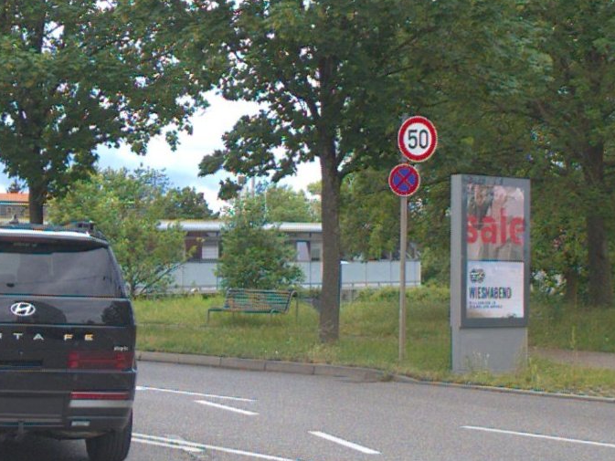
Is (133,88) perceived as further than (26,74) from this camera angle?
Yes

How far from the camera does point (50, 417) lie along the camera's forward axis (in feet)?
31.0

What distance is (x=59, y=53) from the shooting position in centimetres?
2617

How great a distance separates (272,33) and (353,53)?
58.8 inches

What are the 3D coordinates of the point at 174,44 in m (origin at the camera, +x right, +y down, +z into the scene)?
(-2.36, -3.16, 26.09)

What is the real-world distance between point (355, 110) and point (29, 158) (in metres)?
7.44

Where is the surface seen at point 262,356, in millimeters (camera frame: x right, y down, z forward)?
(-663, 1782, 21952)

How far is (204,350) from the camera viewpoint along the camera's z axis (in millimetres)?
23082

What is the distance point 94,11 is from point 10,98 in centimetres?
316

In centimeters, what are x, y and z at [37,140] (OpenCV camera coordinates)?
(-531, -171, 2876)

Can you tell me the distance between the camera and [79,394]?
9331 millimetres

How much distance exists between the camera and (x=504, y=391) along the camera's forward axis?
18304 mm

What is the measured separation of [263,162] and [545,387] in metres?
7.49

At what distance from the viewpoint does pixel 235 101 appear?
24.0 metres

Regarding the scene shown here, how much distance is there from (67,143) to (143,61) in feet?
11.9

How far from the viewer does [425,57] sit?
2169 centimetres

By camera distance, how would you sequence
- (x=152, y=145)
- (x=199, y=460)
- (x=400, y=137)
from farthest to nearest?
(x=152, y=145)
(x=400, y=137)
(x=199, y=460)

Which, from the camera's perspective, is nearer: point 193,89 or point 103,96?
point 193,89

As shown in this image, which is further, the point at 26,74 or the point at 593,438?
the point at 26,74

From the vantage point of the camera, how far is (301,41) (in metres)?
20.5

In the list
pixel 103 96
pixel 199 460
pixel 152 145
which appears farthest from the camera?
pixel 152 145

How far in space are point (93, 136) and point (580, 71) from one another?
8943mm

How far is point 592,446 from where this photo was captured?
12788 mm
